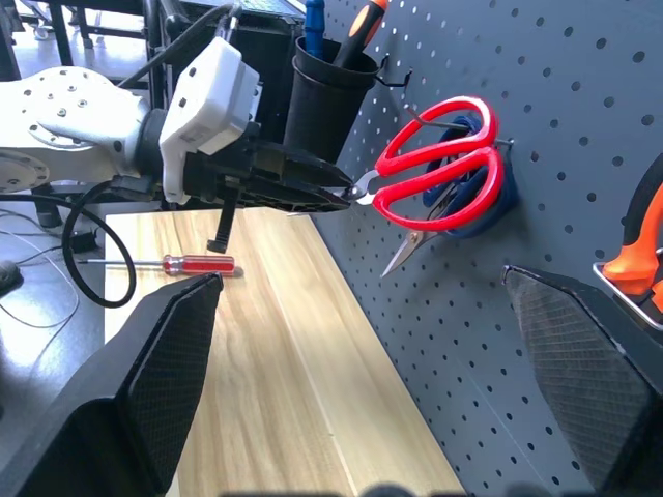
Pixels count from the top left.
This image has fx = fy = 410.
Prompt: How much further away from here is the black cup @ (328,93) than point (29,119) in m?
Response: Looks like 0.122 meters.

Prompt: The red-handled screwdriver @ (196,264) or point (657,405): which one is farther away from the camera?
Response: That would be the red-handled screwdriver @ (196,264).

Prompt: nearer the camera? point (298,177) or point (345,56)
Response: Point (298,177), it seems.

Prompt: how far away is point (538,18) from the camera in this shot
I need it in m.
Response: Roughly 0.252 meters.

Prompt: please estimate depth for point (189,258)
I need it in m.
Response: I'd say 0.494 meters.

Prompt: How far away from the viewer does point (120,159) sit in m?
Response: Maybe 0.247 meters.

